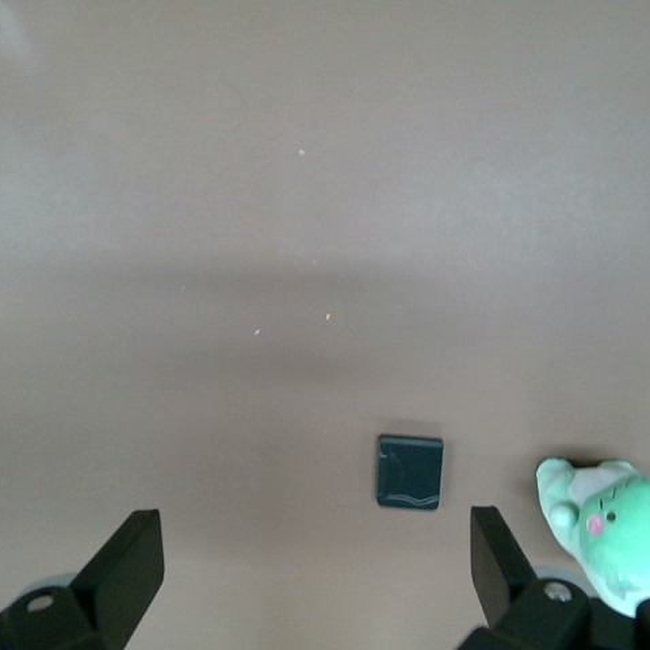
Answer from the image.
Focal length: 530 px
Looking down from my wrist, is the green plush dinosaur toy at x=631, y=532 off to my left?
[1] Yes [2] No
[2] No
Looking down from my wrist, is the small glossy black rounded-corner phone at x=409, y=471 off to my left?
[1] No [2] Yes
[1] No
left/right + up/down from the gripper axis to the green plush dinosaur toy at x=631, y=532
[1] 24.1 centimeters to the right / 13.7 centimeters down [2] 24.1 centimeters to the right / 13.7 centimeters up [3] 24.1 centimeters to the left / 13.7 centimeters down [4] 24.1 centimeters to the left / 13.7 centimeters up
[1] 24.1 centimeters to the right / 13.7 centimeters down
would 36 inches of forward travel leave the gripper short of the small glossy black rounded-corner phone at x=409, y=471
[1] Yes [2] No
[2] No
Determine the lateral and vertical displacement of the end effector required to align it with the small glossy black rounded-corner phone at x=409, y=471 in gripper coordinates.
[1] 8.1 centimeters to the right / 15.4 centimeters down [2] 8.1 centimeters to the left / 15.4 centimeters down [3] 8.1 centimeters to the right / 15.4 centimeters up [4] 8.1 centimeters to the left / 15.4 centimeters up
[1] 8.1 centimeters to the right / 15.4 centimeters down
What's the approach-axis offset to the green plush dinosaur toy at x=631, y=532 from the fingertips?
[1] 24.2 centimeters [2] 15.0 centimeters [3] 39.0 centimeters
[1] 24.2 centimeters
